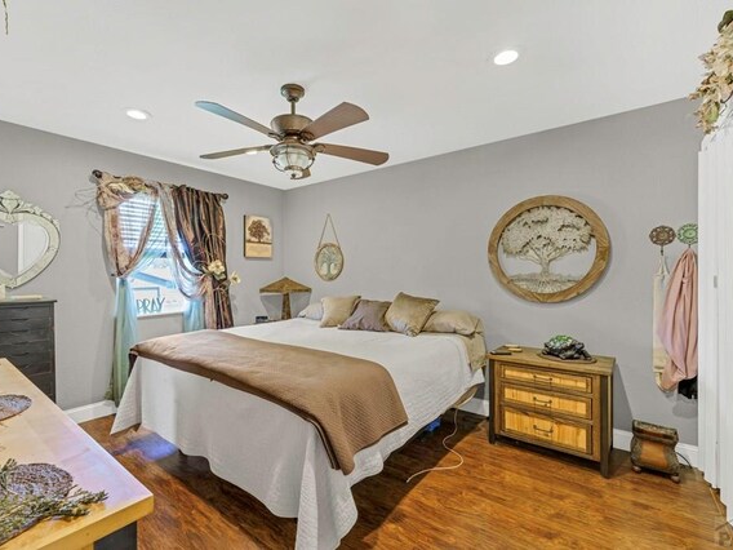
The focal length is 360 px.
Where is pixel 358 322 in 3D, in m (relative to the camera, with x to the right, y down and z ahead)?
(-0.09, 0.47, 3.59)

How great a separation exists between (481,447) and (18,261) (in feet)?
13.3

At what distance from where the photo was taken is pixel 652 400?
275 cm

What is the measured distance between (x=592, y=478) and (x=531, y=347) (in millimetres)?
1039

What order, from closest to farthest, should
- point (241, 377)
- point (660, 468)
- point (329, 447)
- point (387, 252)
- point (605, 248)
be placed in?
point (329, 447) < point (241, 377) < point (660, 468) < point (605, 248) < point (387, 252)

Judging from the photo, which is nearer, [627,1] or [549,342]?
[627,1]

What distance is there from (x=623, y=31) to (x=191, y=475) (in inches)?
143

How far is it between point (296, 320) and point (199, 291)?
45.0 inches

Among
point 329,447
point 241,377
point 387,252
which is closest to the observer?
point 329,447

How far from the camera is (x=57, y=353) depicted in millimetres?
3014

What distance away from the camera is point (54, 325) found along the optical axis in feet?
9.58

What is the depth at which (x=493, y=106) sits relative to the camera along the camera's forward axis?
268 centimetres

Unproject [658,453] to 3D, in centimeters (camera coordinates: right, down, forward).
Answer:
(193, 118, 244)

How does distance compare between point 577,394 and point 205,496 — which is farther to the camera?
point 577,394

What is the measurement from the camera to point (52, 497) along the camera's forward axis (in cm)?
73

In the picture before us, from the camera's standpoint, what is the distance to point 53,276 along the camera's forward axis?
118 inches

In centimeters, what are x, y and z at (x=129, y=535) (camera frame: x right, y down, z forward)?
(-53, 58, 77)

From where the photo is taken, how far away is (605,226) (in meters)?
2.91

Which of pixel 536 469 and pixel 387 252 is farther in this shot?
pixel 387 252

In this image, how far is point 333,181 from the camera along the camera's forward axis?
4638 millimetres

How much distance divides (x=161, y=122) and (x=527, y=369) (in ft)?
11.4

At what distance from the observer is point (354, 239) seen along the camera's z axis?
4439 millimetres

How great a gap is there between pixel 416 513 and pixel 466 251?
232 centimetres
